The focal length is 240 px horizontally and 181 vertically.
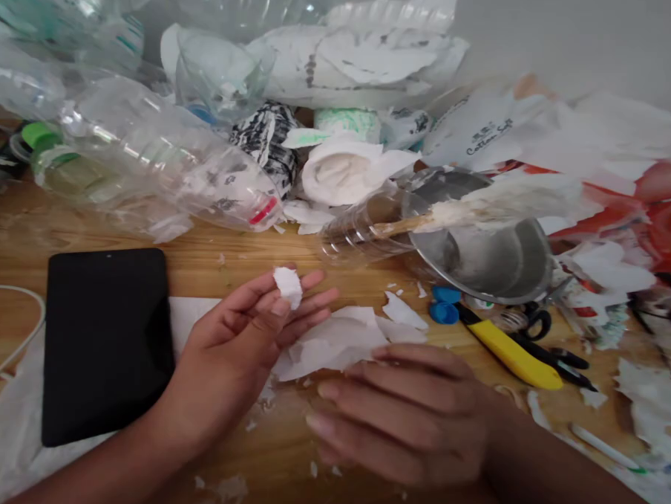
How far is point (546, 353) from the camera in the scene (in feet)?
1.114

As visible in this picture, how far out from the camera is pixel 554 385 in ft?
1.042

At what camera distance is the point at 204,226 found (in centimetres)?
20.4

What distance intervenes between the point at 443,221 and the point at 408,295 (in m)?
0.142

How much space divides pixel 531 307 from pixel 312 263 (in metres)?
0.296

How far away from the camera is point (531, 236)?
0.330 m

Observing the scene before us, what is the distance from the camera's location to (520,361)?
0.307 m

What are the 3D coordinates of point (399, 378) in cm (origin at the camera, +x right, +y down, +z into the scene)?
(3.1, 8.6, 13.0)

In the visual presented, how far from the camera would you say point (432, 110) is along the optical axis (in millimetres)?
358

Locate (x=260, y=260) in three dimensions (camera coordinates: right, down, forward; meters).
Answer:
(-0.073, 0.011, 0.218)

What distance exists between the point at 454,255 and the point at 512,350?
0.148 m

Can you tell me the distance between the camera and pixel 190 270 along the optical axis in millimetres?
186

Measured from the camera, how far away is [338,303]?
245 millimetres

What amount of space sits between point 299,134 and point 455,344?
32.0cm

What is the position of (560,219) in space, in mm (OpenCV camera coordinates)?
(279, -55, 379)

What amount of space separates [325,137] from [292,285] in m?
0.168

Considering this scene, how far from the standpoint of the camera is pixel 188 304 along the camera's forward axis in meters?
0.173
